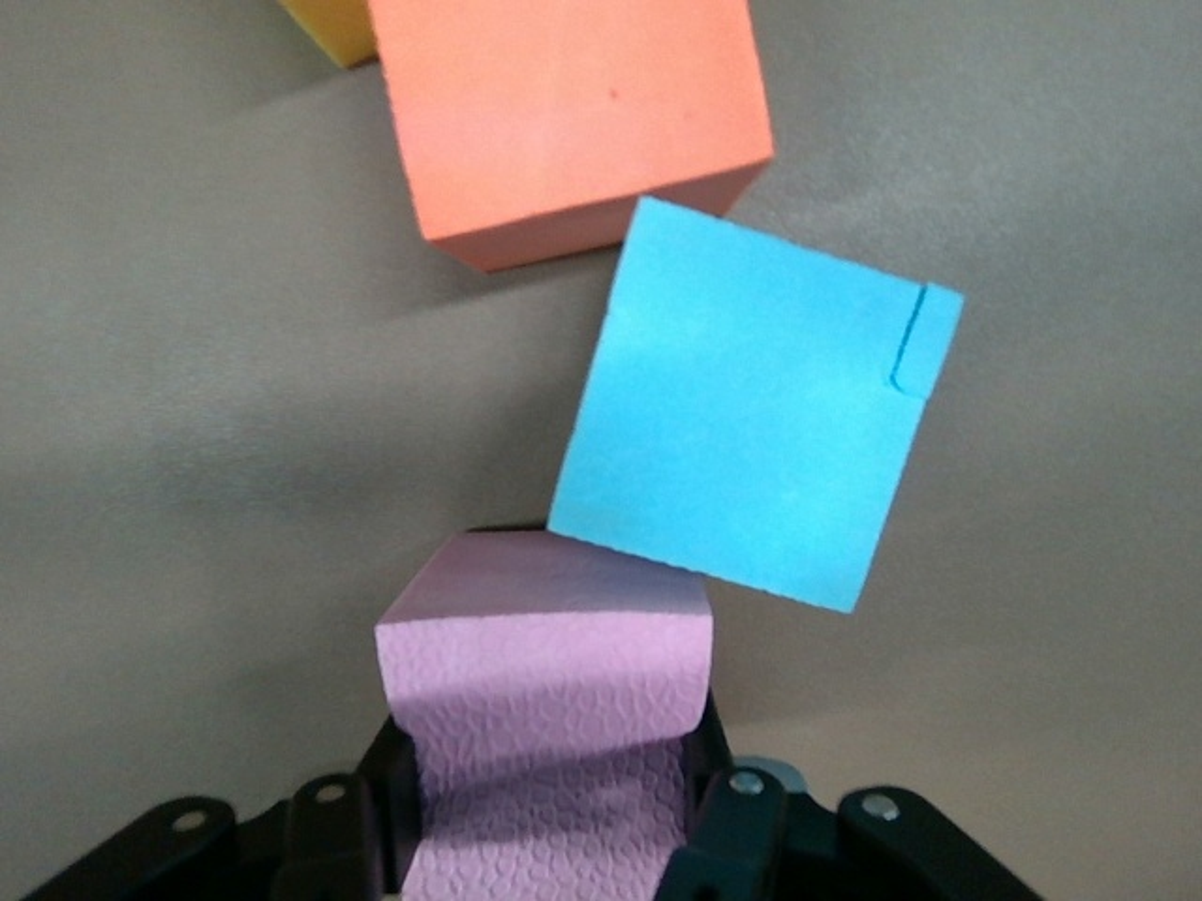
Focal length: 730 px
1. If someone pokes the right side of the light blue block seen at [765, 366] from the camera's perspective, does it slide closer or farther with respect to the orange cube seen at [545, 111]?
closer
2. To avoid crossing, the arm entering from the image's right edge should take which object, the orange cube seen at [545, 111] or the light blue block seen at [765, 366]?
the light blue block
